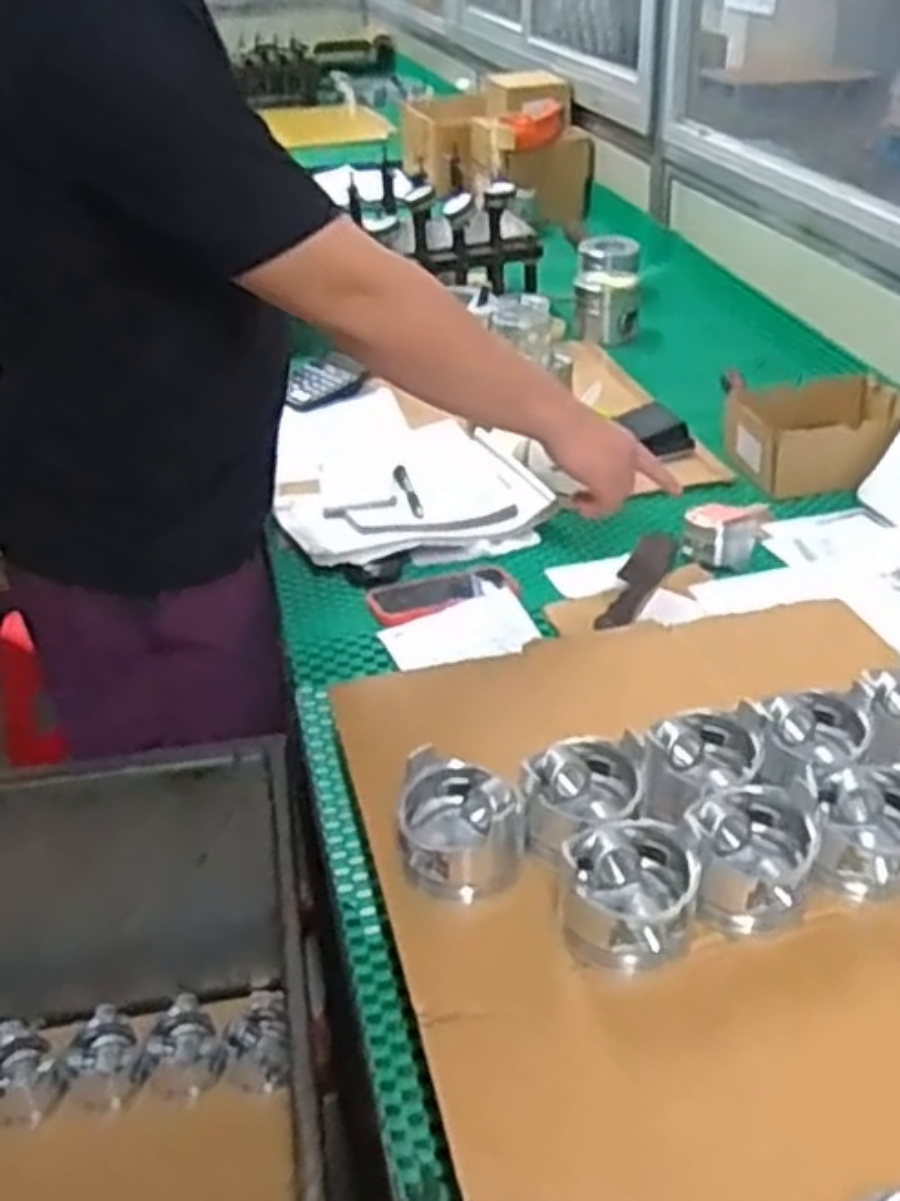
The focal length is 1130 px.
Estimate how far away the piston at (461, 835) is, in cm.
78.8
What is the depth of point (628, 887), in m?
0.709
